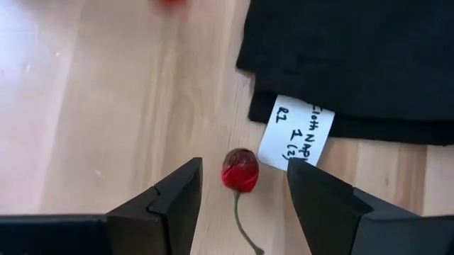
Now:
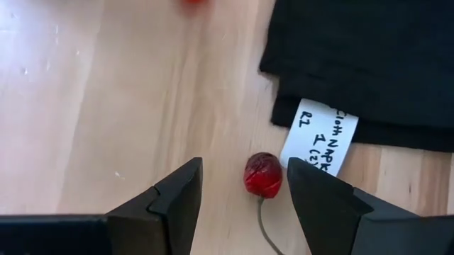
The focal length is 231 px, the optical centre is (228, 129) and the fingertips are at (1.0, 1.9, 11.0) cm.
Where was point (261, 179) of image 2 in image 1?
[237, 174]
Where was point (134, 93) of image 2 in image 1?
[113, 93]
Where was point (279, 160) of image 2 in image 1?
[256, 155]
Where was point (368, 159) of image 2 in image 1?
[346, 153]
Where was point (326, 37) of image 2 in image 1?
[302, 32]
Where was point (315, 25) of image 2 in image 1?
[291, 20]
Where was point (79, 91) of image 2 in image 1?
[59, 92]
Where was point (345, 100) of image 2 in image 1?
[321, 95]
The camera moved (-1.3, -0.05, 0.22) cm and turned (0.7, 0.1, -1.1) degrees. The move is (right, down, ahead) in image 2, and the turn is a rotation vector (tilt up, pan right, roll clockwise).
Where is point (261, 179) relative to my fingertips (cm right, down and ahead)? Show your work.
Same point in image 1: (237, 174)
Lens distortion: small
Without the rotation = (237, 174) rotated by (-0.7, -0.1, 1.1) degrees = (236, 177)
Parallax in x = 236 − 261 = -25 px
Pixels from centre = 236 − 228 = 8 px
Depth = (focal length × move right − pixels from centre × move ahead) ÷ parallax = (231 × (-1.3) − 8 × 0.22) ÷ (-25) = (-300.3 − 1.76) ÷ (-25) = -302.06 ÷ (-25) = 12.1 cm
Right of the camera = (x − centre x) × depth ÷ focal length = (261 − 228) × 12.1 ÷ 231 = 1.7 cm
Down from the camera = (y − centre y) × depth ÷ focal length = (179 − 129) × 12.1 ÷ 231 = 2.6 cm
From the fingertips = (right, down, depth) − fingertips = (1.7, 2.6, 12.1) − (1.0, 1.9, 11.0) = (0.7, 0.7, 1.1) cm
Between the fingers? maybe
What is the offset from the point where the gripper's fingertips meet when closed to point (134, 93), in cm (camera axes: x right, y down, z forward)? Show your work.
Same point in image 1: (113, 93)
Lens distortion: small
Without the rotation = (113, 93) rotated by (-0.7, -0.1, 1.1) degrees = (113, 94)
Parallax in x = 113 − 134 = -21 px
Pixels from centre = 113 − 228 = -115 px
Depth = (focal length × move right − pixels from centre × move ahead) ÷ parallax = (231 × (-1.3) − (-115) × 0.22) ÷ (-21) = (-300.3 − (-25.3)) ÷ (-21) = -275 ÷ (-21) = 13.1 cm
Right of the camera = (x − centre x) × depth ÷ focal length = (134 − 228) × 13.1 ÷ 231 = -5.3 cm
Down from the camera = (y − centre y) × depth ÷ focal length = (93 − 129) × 13.1 ÷ 231 = -2.0 cm
From the fingertips = (right, down, depth) − fingertips = (-5.3, -2.0, 13.1) − (1.0, 1.9, 11.0) = (-6.3, -3.9, 2.1) cm
Between the fingers? no
